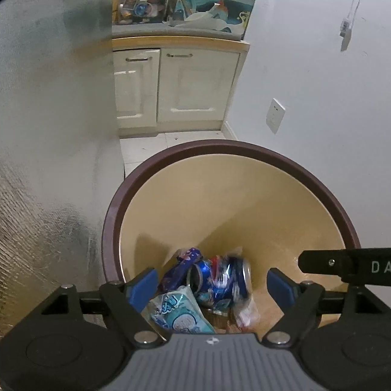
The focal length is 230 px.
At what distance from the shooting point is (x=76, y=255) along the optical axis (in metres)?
0.24

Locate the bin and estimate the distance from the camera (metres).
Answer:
(273,186), 0.277 metres

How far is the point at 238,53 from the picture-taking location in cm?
83.1

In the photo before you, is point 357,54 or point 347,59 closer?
point 357,54

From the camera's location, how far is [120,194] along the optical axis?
0.19m

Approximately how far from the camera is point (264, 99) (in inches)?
30.34

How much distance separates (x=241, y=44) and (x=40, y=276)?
1.01 metres

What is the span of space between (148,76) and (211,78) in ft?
0.91

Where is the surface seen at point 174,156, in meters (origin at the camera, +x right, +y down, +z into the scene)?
(-0.022, -0.040, 0.229)

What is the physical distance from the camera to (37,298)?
12.5 cm

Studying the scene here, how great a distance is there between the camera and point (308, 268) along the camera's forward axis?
0.12 m

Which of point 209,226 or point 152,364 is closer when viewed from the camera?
point 152,364

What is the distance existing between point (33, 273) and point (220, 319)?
0.30 m

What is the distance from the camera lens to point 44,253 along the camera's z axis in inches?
6.27

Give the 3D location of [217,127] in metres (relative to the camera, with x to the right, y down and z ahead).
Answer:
(0.116, -0.363, 1.156)

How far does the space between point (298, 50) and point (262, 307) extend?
27.76 inches

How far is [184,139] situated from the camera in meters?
1.09

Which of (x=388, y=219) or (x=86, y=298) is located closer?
(x=86, y=298)
